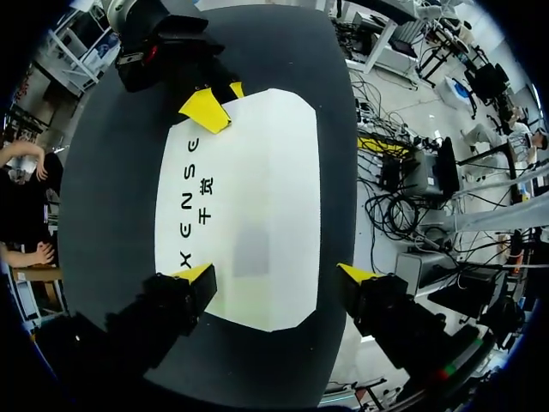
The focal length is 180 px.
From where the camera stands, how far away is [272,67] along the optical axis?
235 millimetres

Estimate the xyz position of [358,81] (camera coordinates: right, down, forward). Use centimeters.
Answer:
(65.6, -95.5, 110.7)

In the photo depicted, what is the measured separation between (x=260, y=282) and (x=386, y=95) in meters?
1.641

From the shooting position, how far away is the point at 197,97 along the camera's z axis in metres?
0.109

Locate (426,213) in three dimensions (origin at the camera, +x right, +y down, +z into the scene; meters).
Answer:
(0.905, 0.071, 0.807)

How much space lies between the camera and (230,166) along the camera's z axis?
0.129 metres

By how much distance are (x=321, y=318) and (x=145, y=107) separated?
0.430 meters

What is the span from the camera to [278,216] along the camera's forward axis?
11.8cm

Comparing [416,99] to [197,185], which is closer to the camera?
[197,185]

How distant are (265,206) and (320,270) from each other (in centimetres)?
12.9

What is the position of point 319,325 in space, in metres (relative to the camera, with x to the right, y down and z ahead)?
(0.056, 0.161, 0.190)

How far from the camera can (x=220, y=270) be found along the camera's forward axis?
123 mm

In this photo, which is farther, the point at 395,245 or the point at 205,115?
the point at 395,245

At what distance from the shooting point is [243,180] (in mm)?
123

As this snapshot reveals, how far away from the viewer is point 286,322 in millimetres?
115

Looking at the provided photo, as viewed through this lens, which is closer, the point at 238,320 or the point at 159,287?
the point at 159,287

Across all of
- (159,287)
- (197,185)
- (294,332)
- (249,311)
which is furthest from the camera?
(294,332)

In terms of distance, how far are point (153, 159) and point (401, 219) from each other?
1.090 m

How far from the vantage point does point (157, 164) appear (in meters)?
0.213

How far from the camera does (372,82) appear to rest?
1.114 metres

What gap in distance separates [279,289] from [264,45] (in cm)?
37.3

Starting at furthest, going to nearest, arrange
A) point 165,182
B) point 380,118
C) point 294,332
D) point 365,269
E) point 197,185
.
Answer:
point 380,118
point 365,269
point 294,332
point 165,182
point 197,185

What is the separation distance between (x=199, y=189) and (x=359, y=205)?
0.901 metres
